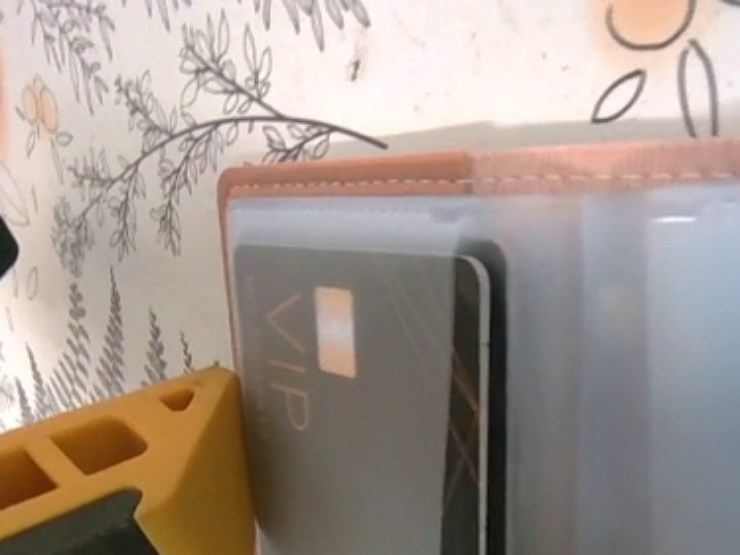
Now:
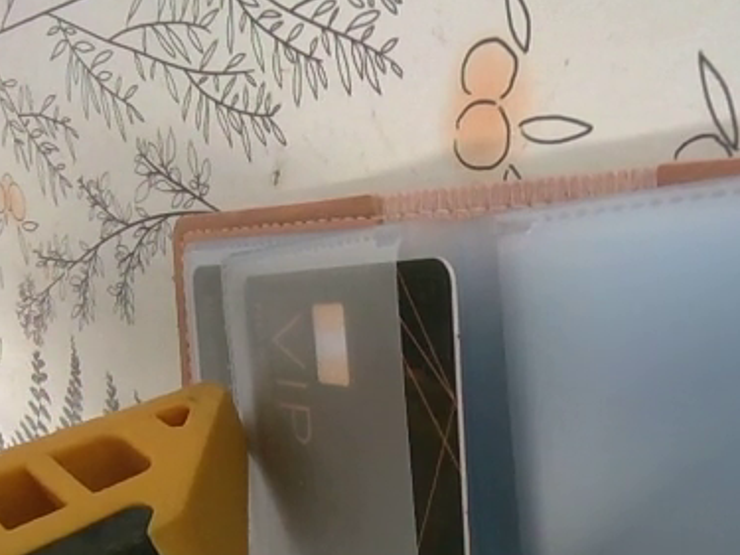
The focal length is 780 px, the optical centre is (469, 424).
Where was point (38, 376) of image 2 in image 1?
[76, 311]
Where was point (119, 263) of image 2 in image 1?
[163, 182]
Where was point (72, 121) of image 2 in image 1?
[107, 9]
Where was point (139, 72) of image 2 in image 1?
out of view
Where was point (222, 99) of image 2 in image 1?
out of view
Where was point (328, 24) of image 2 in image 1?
out of view
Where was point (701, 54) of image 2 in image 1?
out of view
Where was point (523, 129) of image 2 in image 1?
out of view
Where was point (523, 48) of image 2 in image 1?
out of view
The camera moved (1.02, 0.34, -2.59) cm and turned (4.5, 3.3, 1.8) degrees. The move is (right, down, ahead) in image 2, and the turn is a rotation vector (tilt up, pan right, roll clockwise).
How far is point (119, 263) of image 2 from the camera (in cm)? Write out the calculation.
Same point in image 1: (163, 182)
Lens distortion: small
Without the rotation = (163, 182) rotated by (-4.5, -3.3, -1.8) degrees = (110, 253)
Disparity in y = 253 − 263 = -10 px
Pixels from centre = 253 − 424 = -171 px
Depth = (focal length × move down − pixels from centre × move ahead) ÷ disparity = (780 × 0.34 − (-171) × (-2.59)) ÷ (-10) = (265.2 − 442.89) ÷ (-10) = -177.69 ÷ (-10) = 17.8 cm
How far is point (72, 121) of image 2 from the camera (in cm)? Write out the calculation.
Same point in image 1: (107, 9)
Lens distortion: small
Without the rotation = (107, 9) rotated by (-4.5, -3.3, -1.8) degrees = (54, 86)
Disparity in y = 86 − 121 = -35 px
Pixels from centre = 86 − 424 = -338 px
Depth = (focal length × move down − pixels from centre × move ahead) ÷ disparity = (780 × 0.34 − (-338) × (-2.59)) ÷ (-35) = (265.2 − 875.42) ÷ (-35) = -610.22 ÷ (-35) = 17.4 cm
